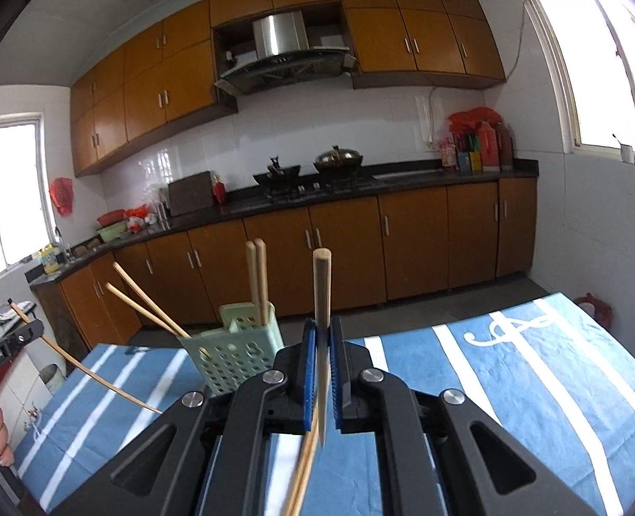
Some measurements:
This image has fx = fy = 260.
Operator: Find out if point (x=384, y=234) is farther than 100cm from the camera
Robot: yes
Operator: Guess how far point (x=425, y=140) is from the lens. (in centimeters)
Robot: Looks like 172.4cm.
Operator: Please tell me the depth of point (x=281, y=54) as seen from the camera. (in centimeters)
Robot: About 115.4cm.
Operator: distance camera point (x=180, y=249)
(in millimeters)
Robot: Depth: 1495mm.
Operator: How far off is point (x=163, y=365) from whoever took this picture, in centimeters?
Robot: Its depth is about 44.5cm.
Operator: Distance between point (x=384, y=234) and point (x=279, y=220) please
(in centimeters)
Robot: I'd say 58.2cm.
